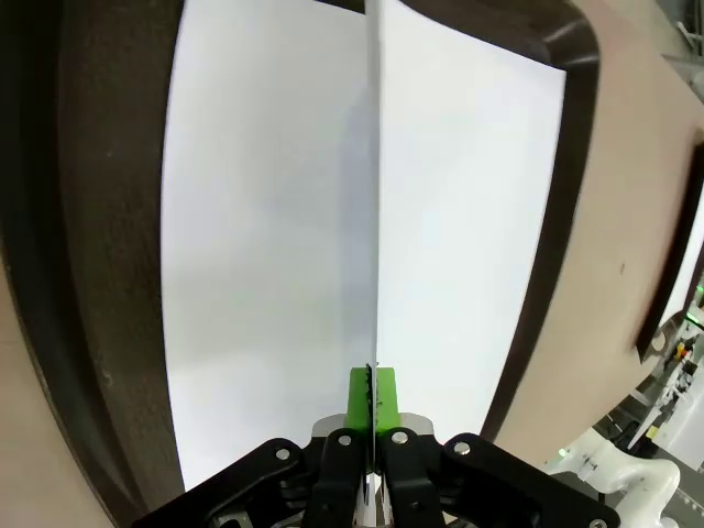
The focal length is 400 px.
Depth to the held sheet located at (372, 219), please. Report lengths in centimeters.
17.9 cm
Depth to the spot at (117, 164), please. Report lengths in centimeters.
12.1 cm
Depth to the spot at (124, 211), please. Report lengths in centimeters.
12.9 cm
Depth to the flat sheets located at (263, 252), please. Report lengths in centimeters.
16.0 cm
